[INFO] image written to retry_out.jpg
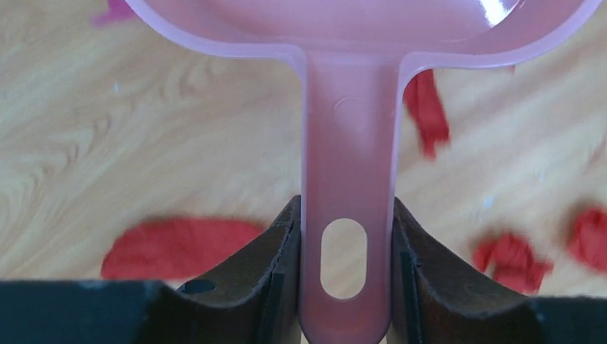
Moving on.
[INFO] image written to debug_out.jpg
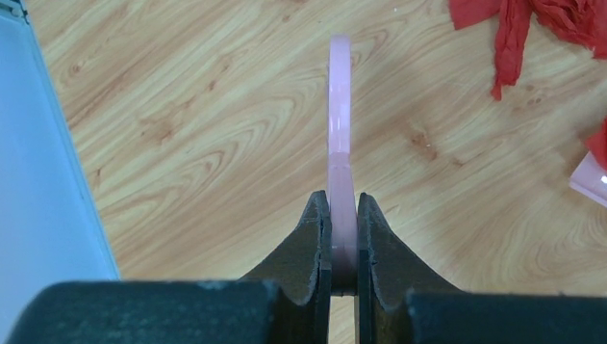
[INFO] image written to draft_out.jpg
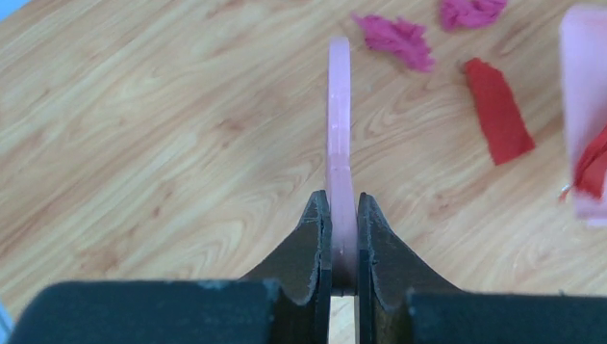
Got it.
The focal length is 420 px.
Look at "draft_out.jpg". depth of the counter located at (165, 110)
Maybe 442 millimetres.

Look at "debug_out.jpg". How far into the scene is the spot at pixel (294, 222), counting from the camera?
About 368 millimetres from the camera.

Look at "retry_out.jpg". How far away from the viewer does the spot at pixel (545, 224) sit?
Roughly 258 millimetres from the viewpoint.

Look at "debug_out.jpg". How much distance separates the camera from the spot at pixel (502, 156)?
I'd say 301 millimetres.

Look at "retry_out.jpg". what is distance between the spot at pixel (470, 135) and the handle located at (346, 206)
About 166 millimetres.

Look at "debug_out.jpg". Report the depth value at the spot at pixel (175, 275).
I'd say 414 millimetres.

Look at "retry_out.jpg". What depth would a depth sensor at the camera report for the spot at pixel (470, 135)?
I'd say 247 millimetres.

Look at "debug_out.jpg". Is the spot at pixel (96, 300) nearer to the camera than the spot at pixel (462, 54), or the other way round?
The spot at pixel (96, 300), I think.

